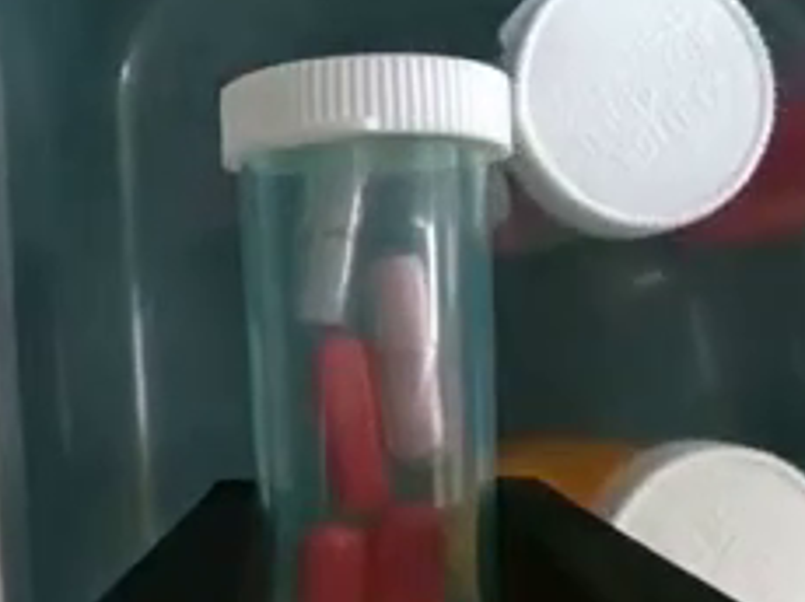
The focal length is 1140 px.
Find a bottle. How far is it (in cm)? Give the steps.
Pixel: (362, 138)
Edge pixels: (253, 425), (491, 425)
Apparent span = 491 − 253 = 238 px
Physical span ≈ 2.1 cm
Depth = focal length × physical span / apparent span = 1140 × 2.1 / 238 = 10.1 cm
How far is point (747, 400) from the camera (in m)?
0.173
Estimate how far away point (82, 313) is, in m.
0.146
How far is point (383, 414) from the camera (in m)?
0.095
